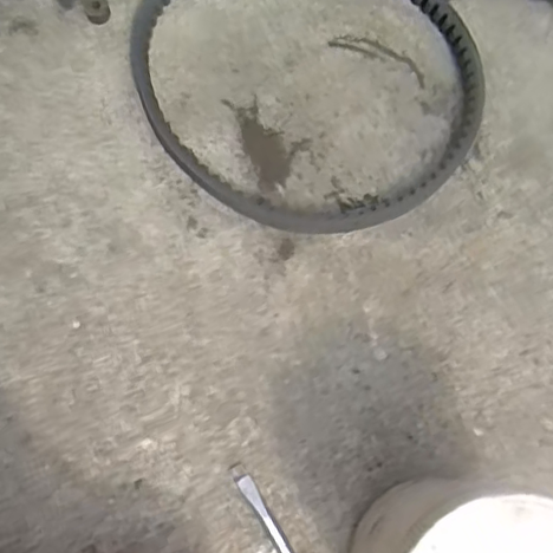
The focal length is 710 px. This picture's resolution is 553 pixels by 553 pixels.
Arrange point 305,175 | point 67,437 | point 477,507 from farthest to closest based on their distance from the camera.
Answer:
point 305,175 → point 67,437 → point 477,507

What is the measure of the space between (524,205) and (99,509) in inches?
14.07

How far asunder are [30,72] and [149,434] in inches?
10.64

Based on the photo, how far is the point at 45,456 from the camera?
0.457m

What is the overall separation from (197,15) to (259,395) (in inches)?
11.16

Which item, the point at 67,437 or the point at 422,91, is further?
the point at 422,91

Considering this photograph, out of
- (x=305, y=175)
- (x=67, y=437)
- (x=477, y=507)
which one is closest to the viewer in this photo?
(x=477, y=507)

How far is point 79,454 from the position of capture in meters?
0.460

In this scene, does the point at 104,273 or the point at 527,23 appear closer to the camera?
the point at 104,273

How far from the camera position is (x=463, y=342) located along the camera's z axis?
492mm

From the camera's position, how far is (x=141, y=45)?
506 mm

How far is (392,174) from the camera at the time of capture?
1.688 feet

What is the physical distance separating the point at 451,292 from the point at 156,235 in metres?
0.209

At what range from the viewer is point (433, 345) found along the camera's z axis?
0.490m

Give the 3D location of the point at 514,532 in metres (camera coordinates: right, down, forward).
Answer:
(0.113, 0.121, 0.349)

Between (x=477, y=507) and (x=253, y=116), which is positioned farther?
(x=253, y=116)

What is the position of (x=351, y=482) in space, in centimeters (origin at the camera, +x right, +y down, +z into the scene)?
(4.8, 13.3, 46.8)

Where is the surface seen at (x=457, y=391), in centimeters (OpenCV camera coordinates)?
(12.2, 7.7, 48.5)

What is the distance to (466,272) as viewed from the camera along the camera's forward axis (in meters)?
0.502

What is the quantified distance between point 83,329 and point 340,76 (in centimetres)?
26.0

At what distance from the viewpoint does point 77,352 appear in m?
0.470

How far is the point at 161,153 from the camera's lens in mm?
498

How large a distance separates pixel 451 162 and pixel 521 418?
0.182 metres
